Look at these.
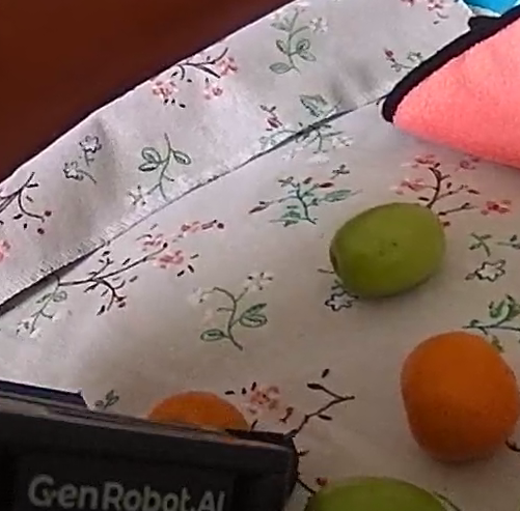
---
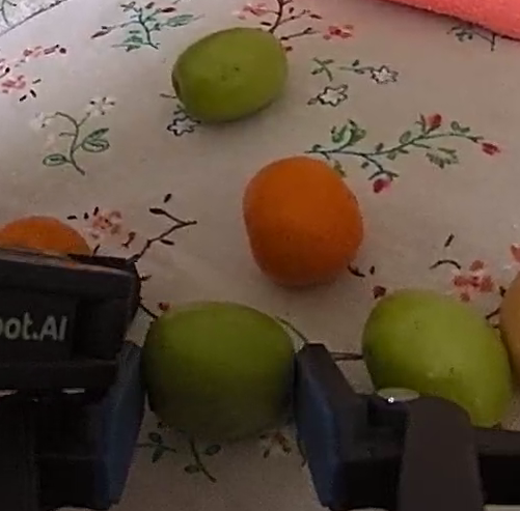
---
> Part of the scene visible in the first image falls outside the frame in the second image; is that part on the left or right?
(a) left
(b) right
a
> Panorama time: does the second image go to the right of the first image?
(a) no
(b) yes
b
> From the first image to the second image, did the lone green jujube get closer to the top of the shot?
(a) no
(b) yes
b
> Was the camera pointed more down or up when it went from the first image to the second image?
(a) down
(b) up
a
